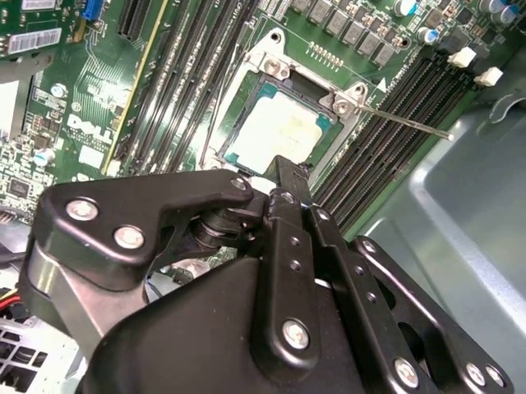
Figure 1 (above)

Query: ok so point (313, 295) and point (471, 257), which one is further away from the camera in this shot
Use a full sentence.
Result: Of point (313, 295) and point (471, 257), the camera is farther from point (471, 257).
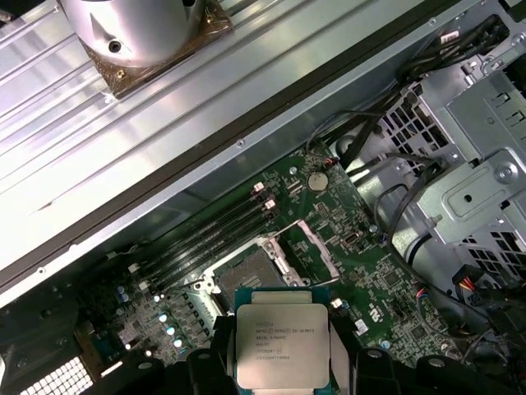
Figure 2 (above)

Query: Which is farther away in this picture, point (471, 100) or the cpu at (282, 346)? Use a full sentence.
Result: Between point (471, 100) and the cpu at (282, 346), the greater distance from the camera belongs to point (471, 100).
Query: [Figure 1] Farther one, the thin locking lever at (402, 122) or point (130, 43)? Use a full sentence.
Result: Depth comparison of the thin locking lever at (402, 122) and point (130, 43): the farther is point (130, 43).
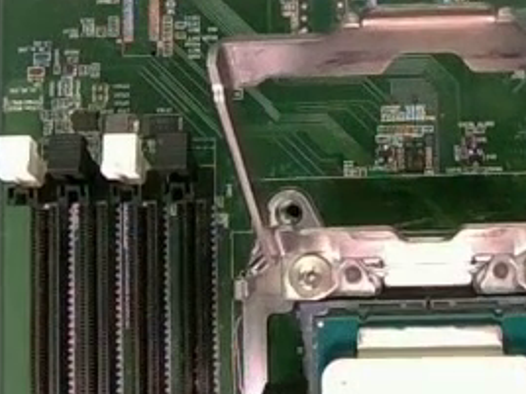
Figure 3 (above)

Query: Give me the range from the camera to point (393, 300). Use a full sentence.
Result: The scene depth at point (393, 300) is 156 mm.
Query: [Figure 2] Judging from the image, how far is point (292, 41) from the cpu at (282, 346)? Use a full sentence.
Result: A straight line from point (292, 41) to the cpu at (282, 346) would be 339 mm long.
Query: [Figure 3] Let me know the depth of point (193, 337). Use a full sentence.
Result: In camera coordinates, point (193, 337) has a depth of 167 mm.
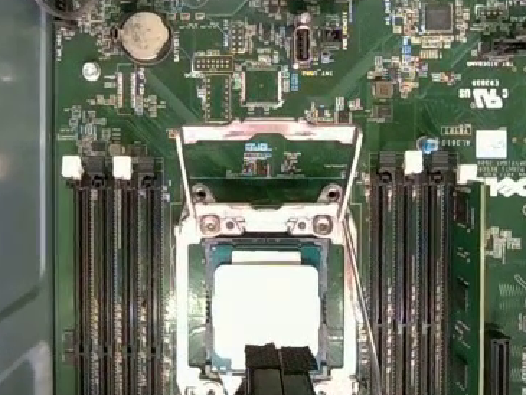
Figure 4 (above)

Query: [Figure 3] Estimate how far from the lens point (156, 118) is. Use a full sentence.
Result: The depth of point (156, 118) is 168 mm.
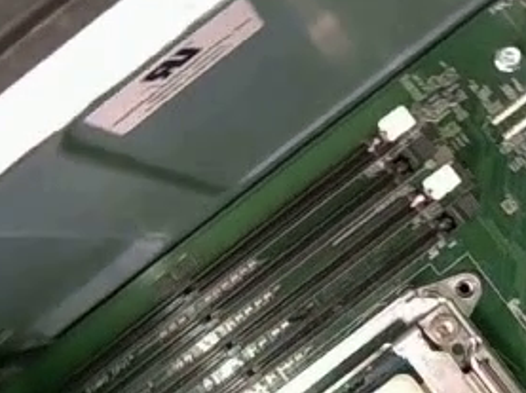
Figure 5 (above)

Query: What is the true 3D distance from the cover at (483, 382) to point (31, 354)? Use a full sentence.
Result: The distance from the cover at (483, 382) to point (31, 354) is 136 mm.
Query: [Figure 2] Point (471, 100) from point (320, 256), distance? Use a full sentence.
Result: The distance separating point (471, 100) and point (320, 256) is roughly 189 mm.
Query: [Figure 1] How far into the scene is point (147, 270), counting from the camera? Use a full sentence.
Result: The z-distance from the camera to point (147, 270) is 69 mm.
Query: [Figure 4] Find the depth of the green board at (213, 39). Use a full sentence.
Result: The green board at (213, 39) appears at a camera distance of 235 mm.
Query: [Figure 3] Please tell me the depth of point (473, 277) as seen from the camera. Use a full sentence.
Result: From the lens, point (473, 277) is about 150 mm away.
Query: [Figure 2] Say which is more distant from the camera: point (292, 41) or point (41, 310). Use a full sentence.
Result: Out of point (292, 41) and point (41, 310), the one further from the camera is point (292, 41).
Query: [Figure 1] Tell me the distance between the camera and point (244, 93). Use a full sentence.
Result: Looking through the camera, point (244, 93) is about 185 mm away.
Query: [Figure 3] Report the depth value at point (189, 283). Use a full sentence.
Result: The z-distance from the camera to point (189, 283) is 166 mm.
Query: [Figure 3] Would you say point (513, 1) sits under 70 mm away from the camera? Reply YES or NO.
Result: NO.
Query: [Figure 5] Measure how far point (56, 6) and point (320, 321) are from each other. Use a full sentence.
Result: The direct distance between point (56, 6) and point (320, 321) works out to 155 mm.
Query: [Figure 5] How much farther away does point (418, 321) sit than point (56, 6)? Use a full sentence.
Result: From the camera, point (418, 321) is more distant than point (56, 6) by 131 mm.
